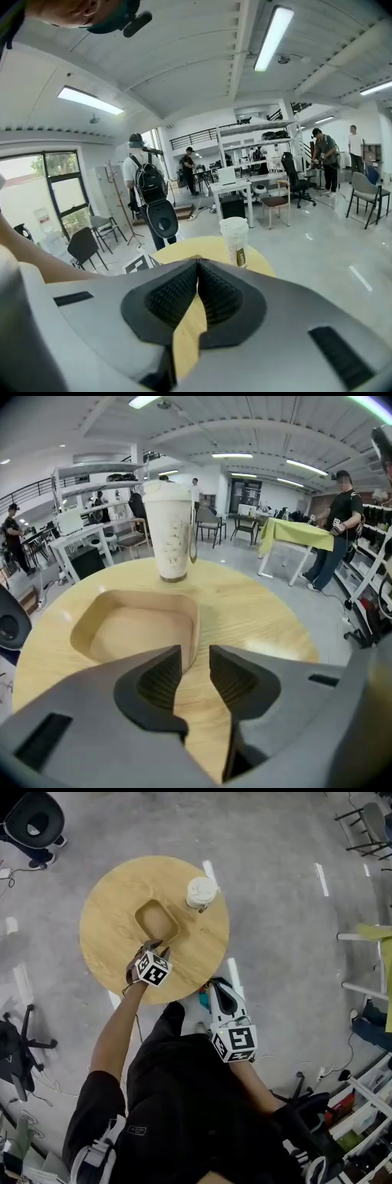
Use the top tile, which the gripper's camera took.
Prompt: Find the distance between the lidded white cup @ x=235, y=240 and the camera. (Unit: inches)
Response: 13.0 in

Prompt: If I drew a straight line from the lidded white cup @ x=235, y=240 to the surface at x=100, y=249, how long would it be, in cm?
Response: 311.0 cm

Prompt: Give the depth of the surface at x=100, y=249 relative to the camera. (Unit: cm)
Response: 214.1 cm

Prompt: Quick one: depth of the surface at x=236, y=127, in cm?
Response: 221.6 cm

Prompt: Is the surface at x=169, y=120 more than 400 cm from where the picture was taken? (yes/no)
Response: No

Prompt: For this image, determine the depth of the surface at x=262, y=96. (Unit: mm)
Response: 2318 mm

